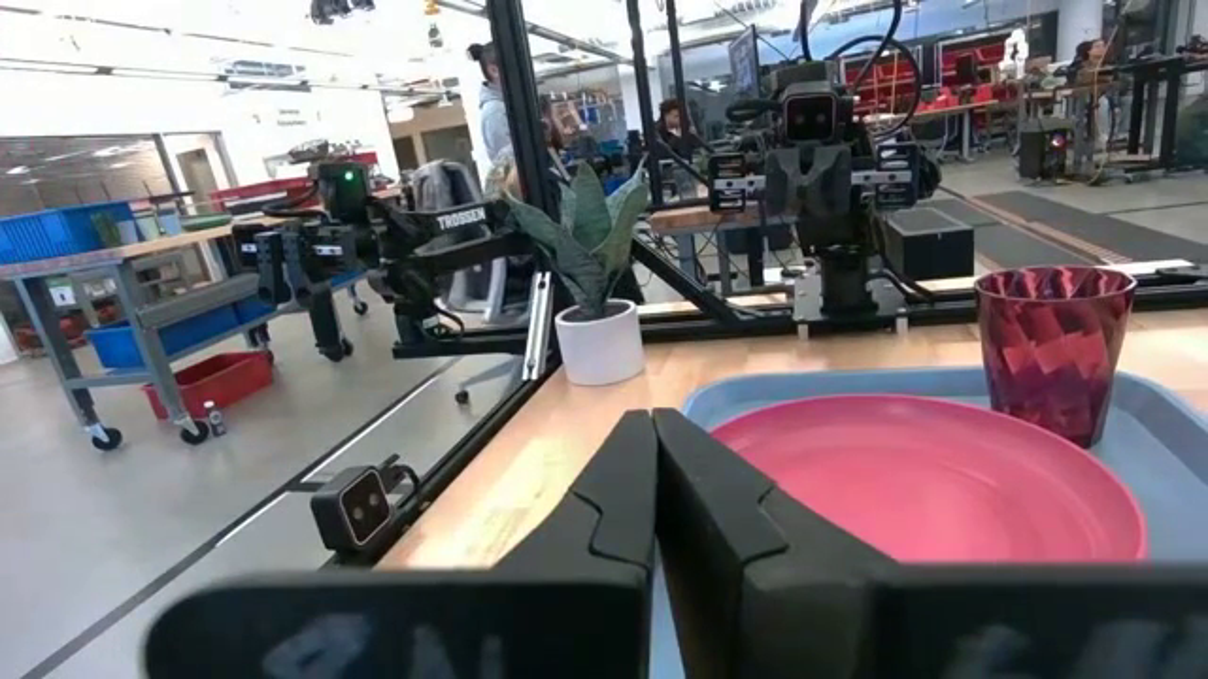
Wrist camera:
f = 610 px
[request] The tray at <1152, 449> stays where it is. Does the plate at <937, 478> need to be moved left or right to reach it?
[reply] right
[request] Where the plate at <937, 478> currently is, that's where the cup at <1054, 310> should go; what's the move in the camera's left/right, up/down and forward/back directions? Give it in millimetres.
[reply] 67 to the left; 112 down; 16 forward
[request] To reach the tray at <1152, 449> in this image, which way should the cup go vertically?
[reply] down
